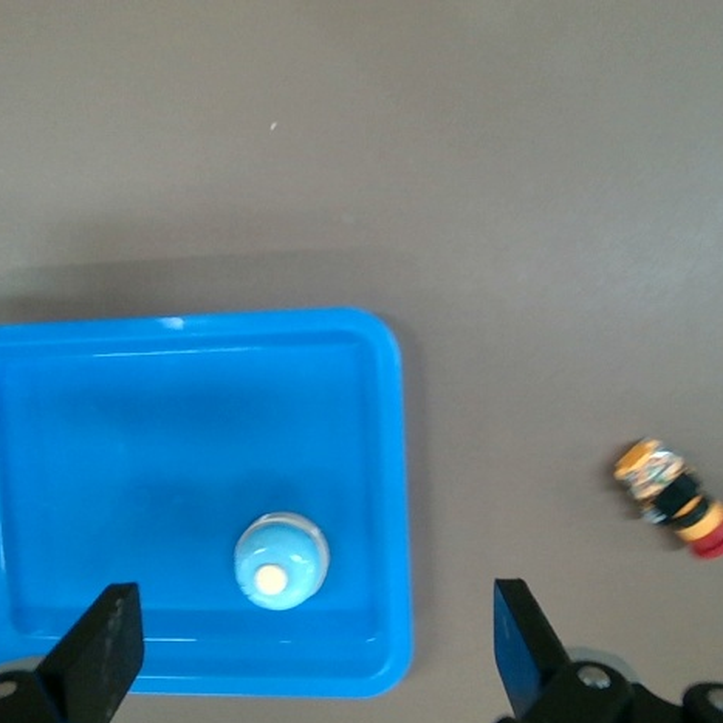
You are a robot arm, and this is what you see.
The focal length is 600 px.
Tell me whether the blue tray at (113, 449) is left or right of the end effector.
left

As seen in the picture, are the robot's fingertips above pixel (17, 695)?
yes

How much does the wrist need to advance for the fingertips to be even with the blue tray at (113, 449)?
26.9 cm

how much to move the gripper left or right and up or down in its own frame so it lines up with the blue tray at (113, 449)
left 16.3 cm, then down 2.6 cm

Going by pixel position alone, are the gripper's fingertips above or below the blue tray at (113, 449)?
below

